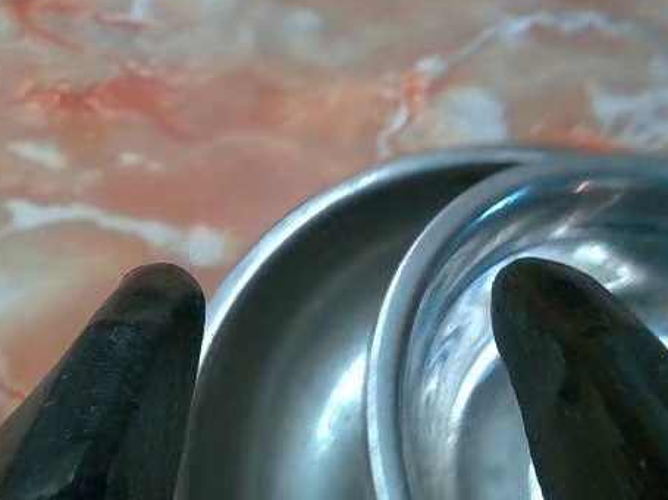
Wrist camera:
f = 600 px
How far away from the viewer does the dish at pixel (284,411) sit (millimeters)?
around 141 millimeters
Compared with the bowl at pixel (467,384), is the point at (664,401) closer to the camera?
yes
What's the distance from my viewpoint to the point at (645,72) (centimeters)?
around 27.1 centimeters
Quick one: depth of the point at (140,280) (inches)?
around 3.6 inches
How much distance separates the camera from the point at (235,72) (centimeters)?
around 24.3 centimeters
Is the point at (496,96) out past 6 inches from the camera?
yes
